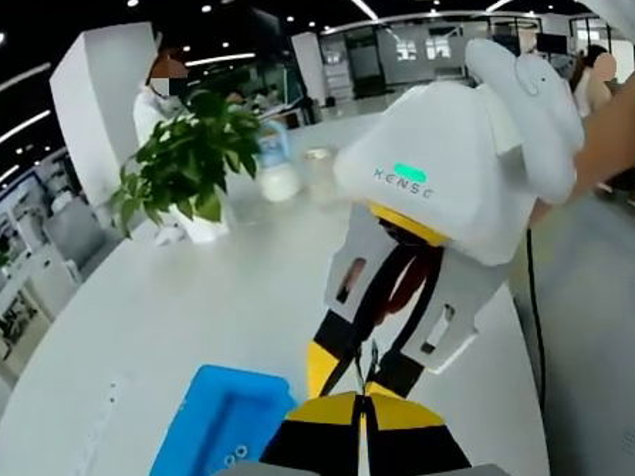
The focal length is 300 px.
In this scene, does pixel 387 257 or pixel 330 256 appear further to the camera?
pixel 330 256

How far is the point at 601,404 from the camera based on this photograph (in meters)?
0.165

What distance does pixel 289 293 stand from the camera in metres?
0.471

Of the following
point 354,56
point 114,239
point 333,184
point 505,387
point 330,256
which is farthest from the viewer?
point 354,56

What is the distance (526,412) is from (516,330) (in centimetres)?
10.8

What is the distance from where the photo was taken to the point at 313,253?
1.780ft

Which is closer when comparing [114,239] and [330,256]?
[330,256]

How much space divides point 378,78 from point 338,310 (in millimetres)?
5443

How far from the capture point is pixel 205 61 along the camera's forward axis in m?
3.997

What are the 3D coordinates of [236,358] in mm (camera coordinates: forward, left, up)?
(388, 117, -164)

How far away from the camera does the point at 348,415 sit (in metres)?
0.090

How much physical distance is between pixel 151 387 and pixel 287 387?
0.856 ft

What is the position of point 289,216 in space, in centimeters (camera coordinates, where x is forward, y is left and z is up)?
(69.3, 6.5, 4.8)

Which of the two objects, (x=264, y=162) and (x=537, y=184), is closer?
(x=537, y=184)

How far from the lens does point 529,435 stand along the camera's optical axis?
18.5 centimetres

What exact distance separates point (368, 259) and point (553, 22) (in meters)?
5.765

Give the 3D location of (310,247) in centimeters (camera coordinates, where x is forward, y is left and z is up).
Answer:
(56.2, 1.3, -1.9)

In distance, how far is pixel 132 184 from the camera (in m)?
0.566

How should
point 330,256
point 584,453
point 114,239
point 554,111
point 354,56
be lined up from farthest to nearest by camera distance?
point 354,56 → point 114,239 → point 330,256 → point 584,453 → point 554,111

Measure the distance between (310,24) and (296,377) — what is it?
5.691m

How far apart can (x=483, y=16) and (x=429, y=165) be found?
5890 mm

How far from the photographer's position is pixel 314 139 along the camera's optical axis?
4.092ft

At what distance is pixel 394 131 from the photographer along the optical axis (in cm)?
9.9
